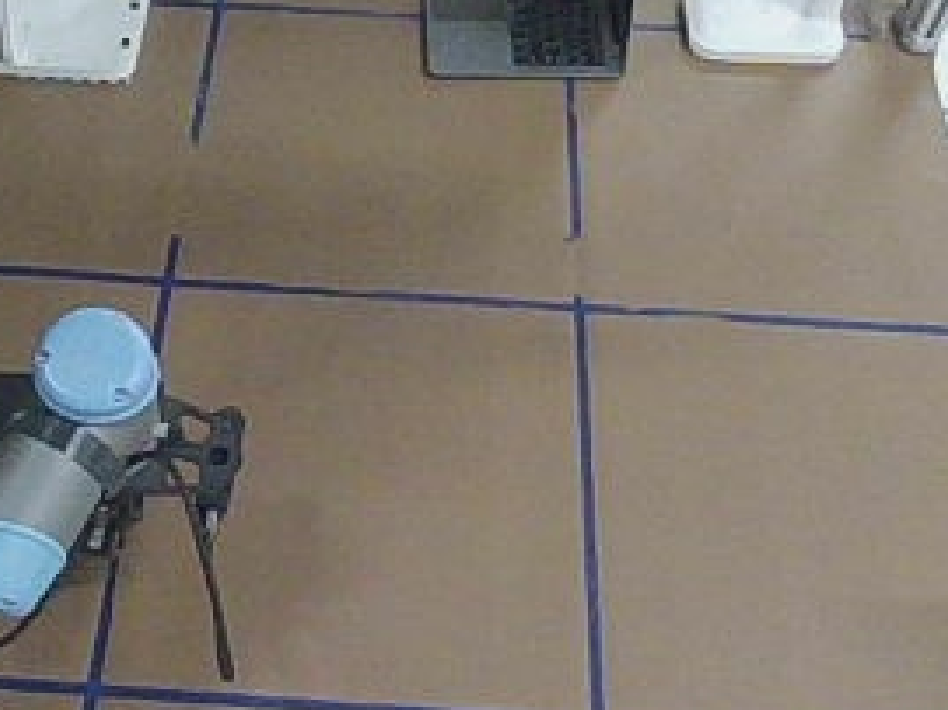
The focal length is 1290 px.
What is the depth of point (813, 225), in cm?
130.0
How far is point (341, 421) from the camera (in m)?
1.164
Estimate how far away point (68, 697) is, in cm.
101.9
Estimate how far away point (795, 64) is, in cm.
142.4
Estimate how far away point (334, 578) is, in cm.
107.6
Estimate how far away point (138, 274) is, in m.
1.261
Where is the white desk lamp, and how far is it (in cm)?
(802, 19), 144.0 cm
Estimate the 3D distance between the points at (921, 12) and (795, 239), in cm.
33.7
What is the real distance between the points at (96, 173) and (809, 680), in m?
0.826
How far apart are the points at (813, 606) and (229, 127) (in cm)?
74.1
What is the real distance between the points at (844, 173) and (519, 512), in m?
0.538
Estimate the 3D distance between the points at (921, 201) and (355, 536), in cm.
69.0
